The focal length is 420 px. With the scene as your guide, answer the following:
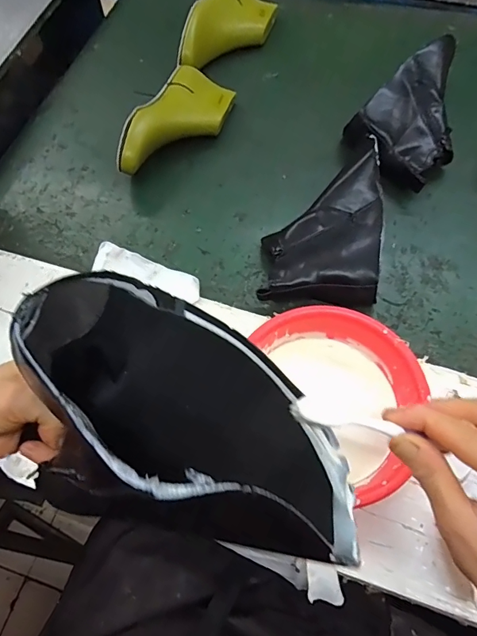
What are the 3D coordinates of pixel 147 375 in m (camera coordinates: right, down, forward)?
(-0.053, 0.034, 0.244)

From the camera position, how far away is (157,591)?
0.425m

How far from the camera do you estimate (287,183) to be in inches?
25.91

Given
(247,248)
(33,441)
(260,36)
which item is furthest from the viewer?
(260,36)

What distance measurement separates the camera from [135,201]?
65.2 centimetres

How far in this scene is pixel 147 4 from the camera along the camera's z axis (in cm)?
87.8

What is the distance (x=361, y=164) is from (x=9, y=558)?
1.236 m

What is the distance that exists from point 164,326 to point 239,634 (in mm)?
368

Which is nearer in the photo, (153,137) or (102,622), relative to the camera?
(102,622)

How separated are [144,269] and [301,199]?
0.266 metres

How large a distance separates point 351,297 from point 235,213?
0.217 metres

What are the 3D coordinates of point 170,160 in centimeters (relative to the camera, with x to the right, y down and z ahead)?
(-11.2, -25.7, 69.5)

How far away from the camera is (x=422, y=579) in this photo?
1.320 feet

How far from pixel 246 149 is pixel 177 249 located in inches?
8.65

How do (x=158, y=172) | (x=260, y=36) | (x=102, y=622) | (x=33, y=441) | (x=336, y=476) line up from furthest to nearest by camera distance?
(x=260, y=36) > (x=158, y=172) > (x=102, y=622) > (x=33, y=441) > (x=336, y=476)

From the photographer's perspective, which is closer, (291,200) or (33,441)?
(33,441)

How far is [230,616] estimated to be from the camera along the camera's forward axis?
423mm

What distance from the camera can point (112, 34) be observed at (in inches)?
33.53

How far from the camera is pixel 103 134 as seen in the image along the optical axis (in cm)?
71.0

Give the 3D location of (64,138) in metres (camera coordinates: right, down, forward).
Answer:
(-0.292, -0.299, 0.710)

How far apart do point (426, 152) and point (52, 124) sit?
0.607 meters

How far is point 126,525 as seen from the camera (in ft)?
1.583
